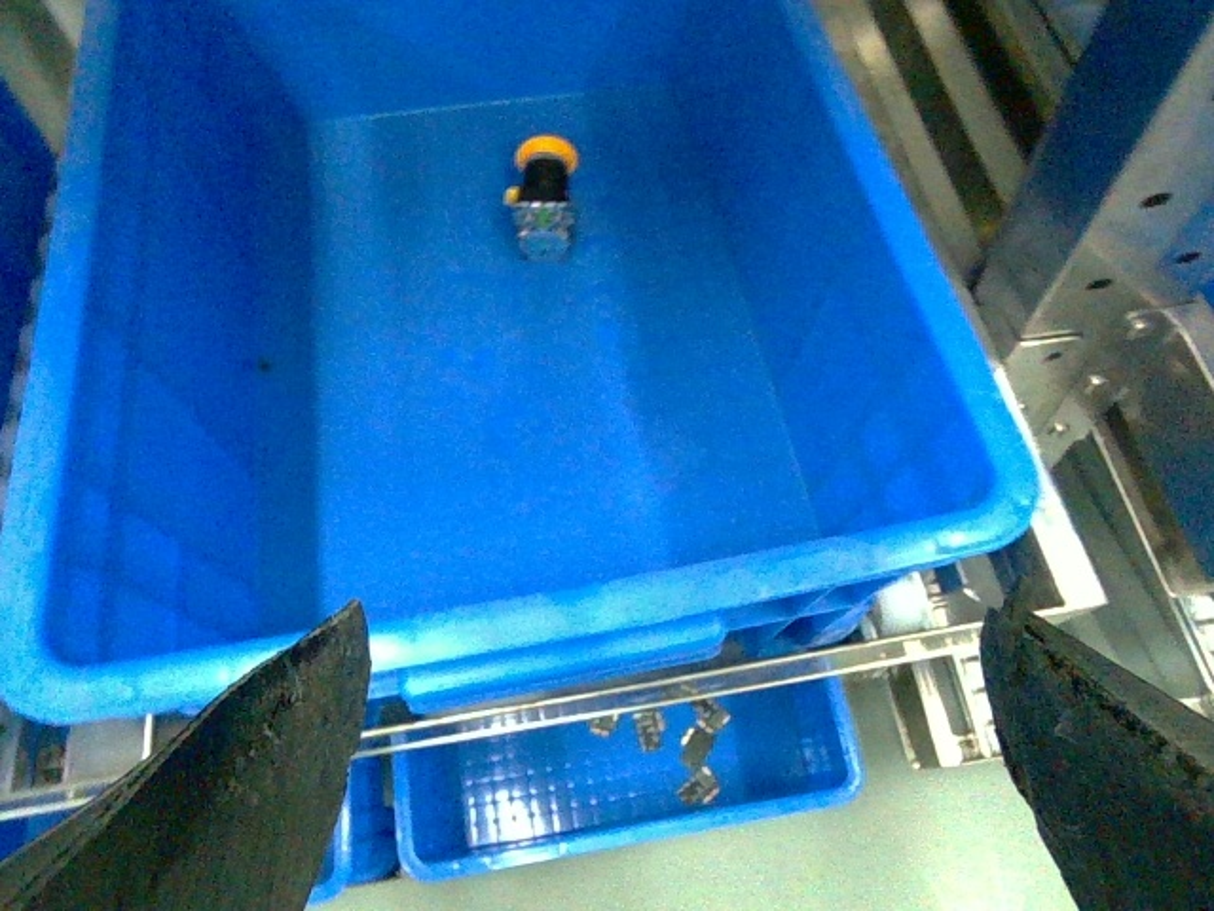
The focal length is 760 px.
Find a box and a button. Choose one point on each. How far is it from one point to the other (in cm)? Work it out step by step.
Box: at (571, 623), depth ≈ 23.0 cm
Button: at (541, 190), depth ≈ 48.2 cm
Gap in the image plane ≈ 22.6 cm
Depth gap = 48.2 - 23.0 = 25.2 cm
Total distance = √(gap in the image plane² + depth gap²) = √(22.6² + 25.2²) = 33.8 cm
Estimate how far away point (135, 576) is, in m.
0.278
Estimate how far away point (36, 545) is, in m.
0.234
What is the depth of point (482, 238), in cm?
50.5
